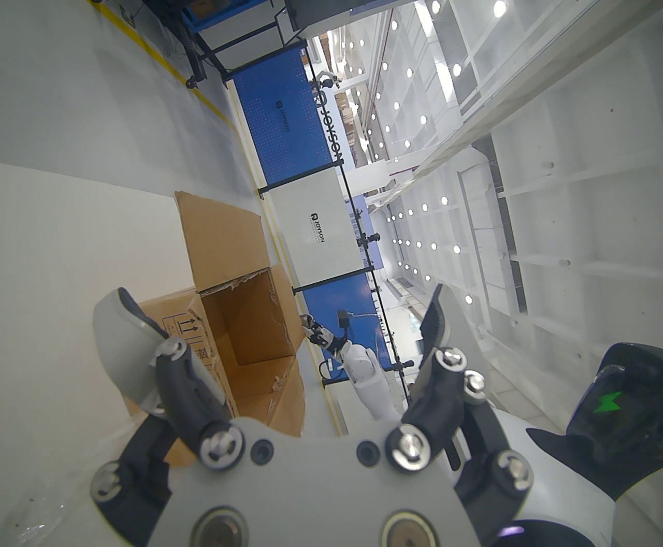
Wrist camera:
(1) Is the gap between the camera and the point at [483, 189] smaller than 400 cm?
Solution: no
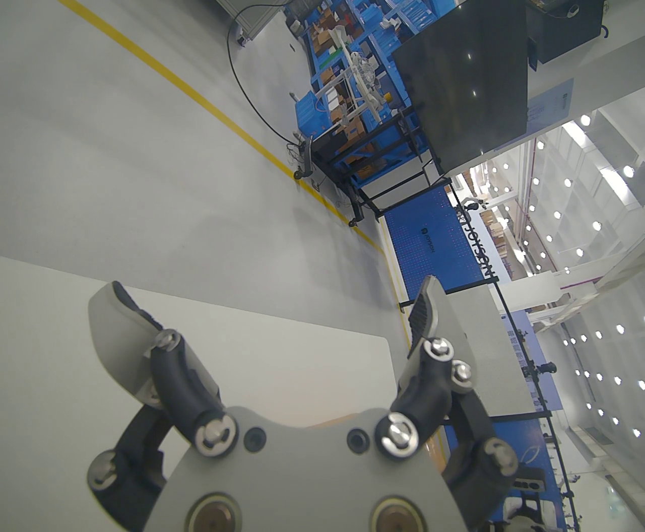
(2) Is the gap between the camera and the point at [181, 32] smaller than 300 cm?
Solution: yes
